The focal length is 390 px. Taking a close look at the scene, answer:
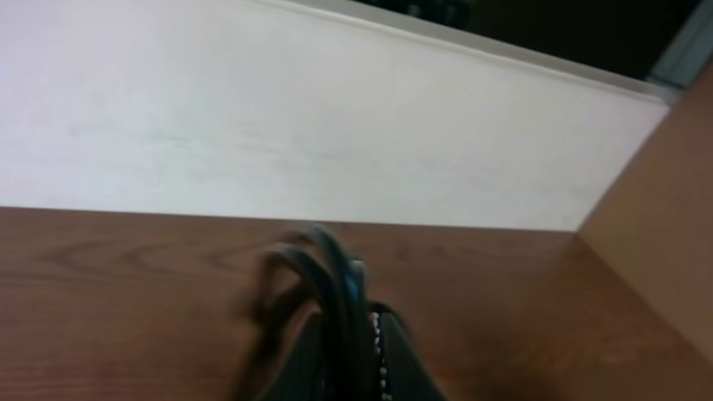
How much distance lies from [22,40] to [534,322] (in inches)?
33.52

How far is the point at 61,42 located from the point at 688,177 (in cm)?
110.5

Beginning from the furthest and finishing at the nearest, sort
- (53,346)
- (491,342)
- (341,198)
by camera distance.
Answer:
1. (341,198)
2. (491,342)
3. (53,346)

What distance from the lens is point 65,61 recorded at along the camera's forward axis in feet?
1.572

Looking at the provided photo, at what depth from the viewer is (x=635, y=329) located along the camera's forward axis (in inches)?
29.64

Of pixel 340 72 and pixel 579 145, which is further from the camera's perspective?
pixel 579 145

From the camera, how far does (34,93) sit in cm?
49.1

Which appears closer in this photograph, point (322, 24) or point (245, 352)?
point (245, 352)

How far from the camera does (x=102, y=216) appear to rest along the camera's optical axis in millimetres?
601

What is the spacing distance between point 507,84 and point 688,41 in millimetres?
479

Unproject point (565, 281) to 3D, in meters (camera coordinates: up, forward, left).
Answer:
(-0.172, 0.817, -0.440)

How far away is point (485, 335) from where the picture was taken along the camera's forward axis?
24.71 inches

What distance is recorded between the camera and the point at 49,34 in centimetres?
45.8

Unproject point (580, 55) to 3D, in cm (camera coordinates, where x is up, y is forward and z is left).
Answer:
(30.1, 80.1, -46.6)

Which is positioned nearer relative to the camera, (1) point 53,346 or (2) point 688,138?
(1) point 53,346

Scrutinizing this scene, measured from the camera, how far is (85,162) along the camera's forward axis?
560mm

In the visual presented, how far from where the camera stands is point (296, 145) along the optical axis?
638mm

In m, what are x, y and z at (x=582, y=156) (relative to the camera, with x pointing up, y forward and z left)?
(0.097, 0.849, -0.495)

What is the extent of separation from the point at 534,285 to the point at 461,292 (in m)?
0.187

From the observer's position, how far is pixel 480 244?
842 mm

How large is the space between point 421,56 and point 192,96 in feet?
1.143

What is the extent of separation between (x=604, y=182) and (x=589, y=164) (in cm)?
9.6

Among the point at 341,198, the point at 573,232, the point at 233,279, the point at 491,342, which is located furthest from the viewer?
the point at 573,232
